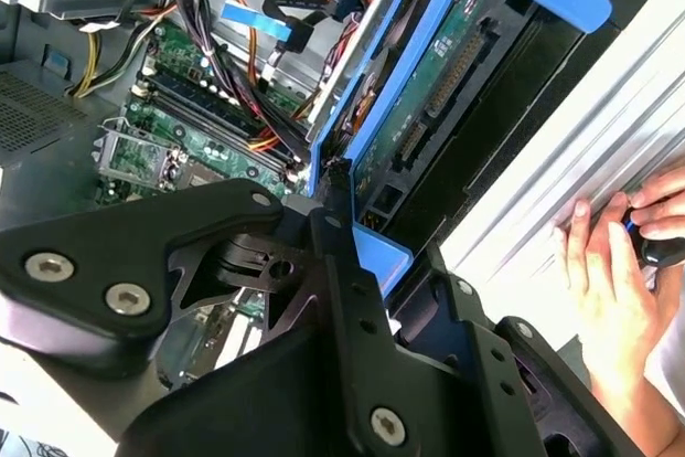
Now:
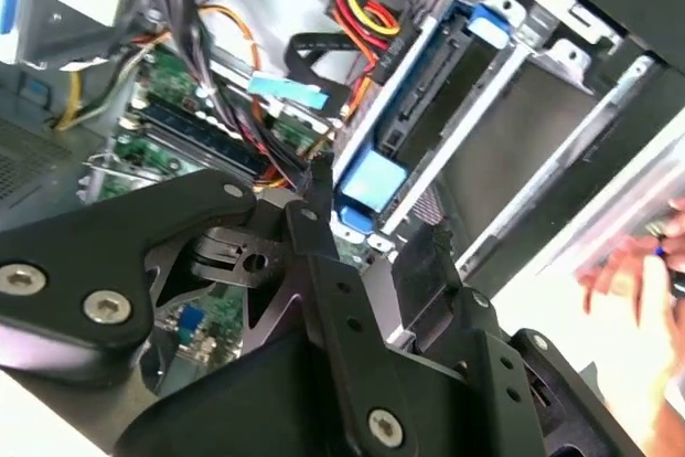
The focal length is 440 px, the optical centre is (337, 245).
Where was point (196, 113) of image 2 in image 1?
[200, 82]
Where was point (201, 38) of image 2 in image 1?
[201, 4]
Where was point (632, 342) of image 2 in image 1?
[609, 310]
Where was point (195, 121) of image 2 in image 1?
[198, 89]
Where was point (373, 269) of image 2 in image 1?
hidden
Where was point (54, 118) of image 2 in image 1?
[73, 86]
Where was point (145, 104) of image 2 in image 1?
[153, 71]
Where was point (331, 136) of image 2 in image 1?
[316, 100]
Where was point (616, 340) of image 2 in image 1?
[594, 309]
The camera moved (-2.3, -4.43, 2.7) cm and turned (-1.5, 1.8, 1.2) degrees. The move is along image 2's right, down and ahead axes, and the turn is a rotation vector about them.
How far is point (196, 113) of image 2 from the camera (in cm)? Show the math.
In image 1: (200, 82)
Lens distortion: small
Corrected for the turn = (200, 82) rotated by (1.5, -1.8, -1.2) degrees = (180, 70)
Disparity in y = 70 − 113 = -43 px
Pixels from centre = 70 − 245 = -175 px
Depth = (focal length × move down − pixels from centre × move ahead) / disparity = (440 × (-4.43) − (-175) × 2.7) / (-43) = (-1949.2 − (-472.5)) / (-43) = -1476.7 / (-43) = 34.3 cm
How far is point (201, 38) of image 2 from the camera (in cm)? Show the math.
In image 1: (201, 4)
Lens distortion: small
Corrected for the turn = (201, 4) rotated by (1.5, -1.8, -1.2) degrees = (178, -11)
Disparity in y = -11 − 38 = -49 px
Pixels from centre = -11 − 245 = -256 px
Depth = (focal length × move down − pixels from centre × move ahead) / disparity = (440 × (-4.43) − (-256) × 2.7) / (-49) = (-1949.2 − (-691.2)) / (-49) = -1258 / (-49) = 25.7 cm
